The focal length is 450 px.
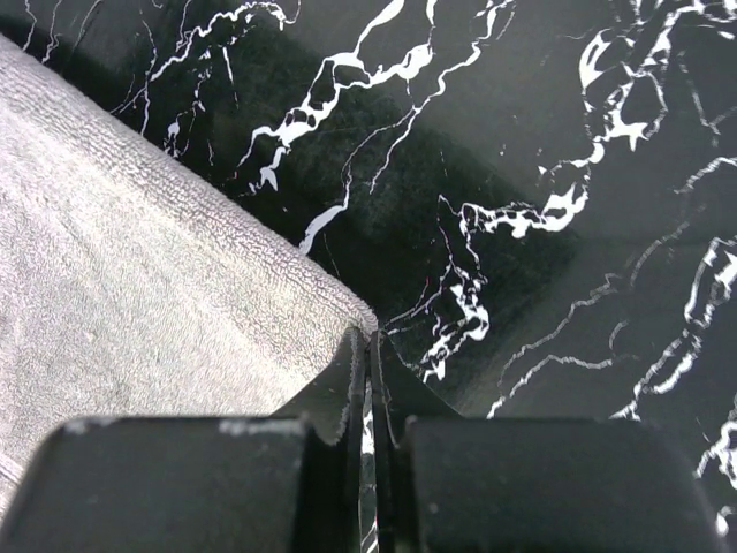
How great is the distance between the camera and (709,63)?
0.725 feet

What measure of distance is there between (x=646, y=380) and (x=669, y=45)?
0.558 ft

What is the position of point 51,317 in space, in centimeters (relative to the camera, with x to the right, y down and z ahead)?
(-17.5, 1.9, 24.2)

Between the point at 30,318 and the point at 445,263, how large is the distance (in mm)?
228

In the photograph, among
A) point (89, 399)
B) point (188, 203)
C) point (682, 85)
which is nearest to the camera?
point (188, 203)

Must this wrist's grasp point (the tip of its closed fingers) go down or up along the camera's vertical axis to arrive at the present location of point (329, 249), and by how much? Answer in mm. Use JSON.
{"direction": "up", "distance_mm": 36}

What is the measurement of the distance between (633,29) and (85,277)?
303 millimetres

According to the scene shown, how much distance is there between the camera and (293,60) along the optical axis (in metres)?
0.232

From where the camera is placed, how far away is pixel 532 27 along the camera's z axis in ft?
0.735

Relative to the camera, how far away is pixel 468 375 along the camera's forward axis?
0.240 metres

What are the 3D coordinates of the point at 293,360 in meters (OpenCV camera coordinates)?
(-0.031, 0.030, 0.174)

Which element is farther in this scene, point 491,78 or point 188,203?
point 491,78

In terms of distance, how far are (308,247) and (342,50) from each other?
0.103 meters

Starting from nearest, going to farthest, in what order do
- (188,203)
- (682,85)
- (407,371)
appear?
(407,371) < (188,203) < (682,85)

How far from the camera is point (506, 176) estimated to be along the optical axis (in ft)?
0.757

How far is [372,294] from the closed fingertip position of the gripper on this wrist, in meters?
0.091

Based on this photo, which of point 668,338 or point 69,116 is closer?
point 69,116

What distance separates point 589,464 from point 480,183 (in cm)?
21.4

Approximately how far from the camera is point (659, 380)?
0.235m

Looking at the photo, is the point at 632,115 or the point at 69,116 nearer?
the point at 69,116

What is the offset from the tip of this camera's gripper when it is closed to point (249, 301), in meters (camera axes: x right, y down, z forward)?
(-0.046, -0.012, 0.024)

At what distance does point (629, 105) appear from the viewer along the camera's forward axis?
225 mm

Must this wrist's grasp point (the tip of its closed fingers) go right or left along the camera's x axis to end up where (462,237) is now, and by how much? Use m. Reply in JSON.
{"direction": "right", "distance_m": 0.048}

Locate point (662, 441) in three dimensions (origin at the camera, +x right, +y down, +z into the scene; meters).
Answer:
(0.022, 0.012, 0.034)

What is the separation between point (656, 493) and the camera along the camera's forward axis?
0.031 m

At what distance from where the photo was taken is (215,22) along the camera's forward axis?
233 mm

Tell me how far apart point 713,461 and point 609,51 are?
220mm
